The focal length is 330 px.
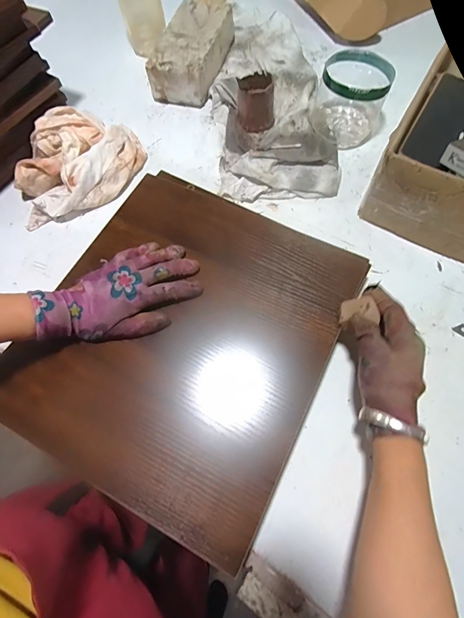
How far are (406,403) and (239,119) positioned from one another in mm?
509

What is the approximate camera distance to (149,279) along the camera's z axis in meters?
0.388

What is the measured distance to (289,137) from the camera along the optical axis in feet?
1.729

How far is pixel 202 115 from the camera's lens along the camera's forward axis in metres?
0.593

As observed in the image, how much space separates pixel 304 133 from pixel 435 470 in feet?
1.675

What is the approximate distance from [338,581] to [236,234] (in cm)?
40.4

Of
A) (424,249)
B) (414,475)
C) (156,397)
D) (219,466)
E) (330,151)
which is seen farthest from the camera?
(330,151)

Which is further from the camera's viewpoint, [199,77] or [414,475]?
[199,77]

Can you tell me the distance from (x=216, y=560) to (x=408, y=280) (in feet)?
1.350

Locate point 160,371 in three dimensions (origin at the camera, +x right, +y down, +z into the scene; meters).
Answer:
(-0.085, 0.073, 0.383)

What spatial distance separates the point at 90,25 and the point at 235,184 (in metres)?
0.782

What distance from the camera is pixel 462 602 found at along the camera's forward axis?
32.2cm

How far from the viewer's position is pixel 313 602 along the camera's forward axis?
1.081 ft

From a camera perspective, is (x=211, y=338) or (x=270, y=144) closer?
(x=211, y=338)

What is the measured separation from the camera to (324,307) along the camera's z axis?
39.5 centimetres

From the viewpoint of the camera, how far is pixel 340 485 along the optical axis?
36.7 cm

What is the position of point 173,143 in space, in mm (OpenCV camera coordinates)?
(-104, -294, 578)

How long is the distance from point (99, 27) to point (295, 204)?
86.1 cm

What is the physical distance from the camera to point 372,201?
1.508 ft

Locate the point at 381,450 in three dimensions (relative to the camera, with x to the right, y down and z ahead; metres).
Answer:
(0.137, 0.130, 0.299)

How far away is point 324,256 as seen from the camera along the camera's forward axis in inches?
16.61

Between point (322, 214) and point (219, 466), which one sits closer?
point (219, 466)

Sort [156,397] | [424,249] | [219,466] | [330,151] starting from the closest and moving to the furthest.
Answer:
[219,466], [156,397], [424,249], [330,151]
